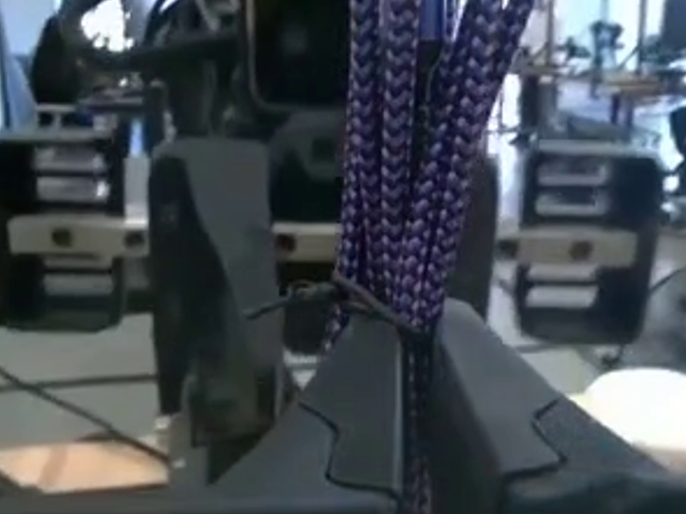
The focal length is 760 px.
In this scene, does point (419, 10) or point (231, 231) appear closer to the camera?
point (419, 10)

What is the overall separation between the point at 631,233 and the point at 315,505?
19.3cm

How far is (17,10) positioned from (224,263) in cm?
587.7

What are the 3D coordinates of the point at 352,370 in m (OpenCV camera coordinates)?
(0.001, 0.012, 0.083)

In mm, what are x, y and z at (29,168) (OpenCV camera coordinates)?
(-85, -24, 200)

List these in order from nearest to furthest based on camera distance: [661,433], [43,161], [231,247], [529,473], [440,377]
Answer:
1. [529,473]
2. [440,377]
3. [231,247]
4. [43,161]
5. [661,433]

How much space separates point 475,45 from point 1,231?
0.153 metres

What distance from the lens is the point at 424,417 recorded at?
0.302 ft

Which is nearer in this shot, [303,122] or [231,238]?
[231,238]

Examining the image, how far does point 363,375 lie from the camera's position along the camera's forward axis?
81 mm

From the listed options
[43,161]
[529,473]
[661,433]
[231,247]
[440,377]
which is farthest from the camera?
[661,433]

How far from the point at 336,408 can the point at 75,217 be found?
152mm

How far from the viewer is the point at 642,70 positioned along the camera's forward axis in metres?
4.533

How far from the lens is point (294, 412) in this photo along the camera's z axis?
0.238 ft

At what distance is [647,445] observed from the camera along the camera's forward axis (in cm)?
46.5

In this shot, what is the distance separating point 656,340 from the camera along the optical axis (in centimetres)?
220.0

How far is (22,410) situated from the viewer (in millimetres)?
2535

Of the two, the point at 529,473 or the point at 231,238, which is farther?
the point at 231,238

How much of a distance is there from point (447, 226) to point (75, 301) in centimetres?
15.0

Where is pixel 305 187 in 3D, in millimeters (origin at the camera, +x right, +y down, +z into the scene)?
(-11, -20, 211)

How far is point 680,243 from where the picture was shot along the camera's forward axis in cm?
414.6

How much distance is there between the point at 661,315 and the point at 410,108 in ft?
7.620

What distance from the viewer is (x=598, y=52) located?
4872 mm
